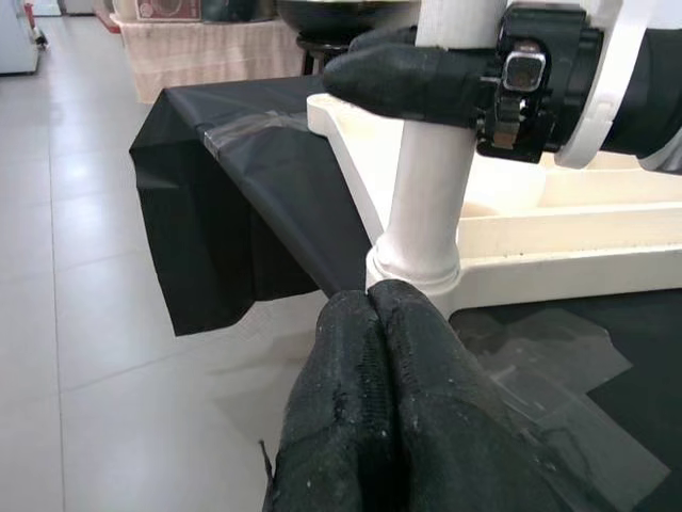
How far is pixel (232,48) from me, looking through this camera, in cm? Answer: 135.6
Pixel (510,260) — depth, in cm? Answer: 26.9
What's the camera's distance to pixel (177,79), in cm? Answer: 132.5
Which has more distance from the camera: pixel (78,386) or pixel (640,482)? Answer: pixel (78,386)
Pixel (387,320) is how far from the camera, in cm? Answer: 7.9
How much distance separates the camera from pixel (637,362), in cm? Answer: 25.8
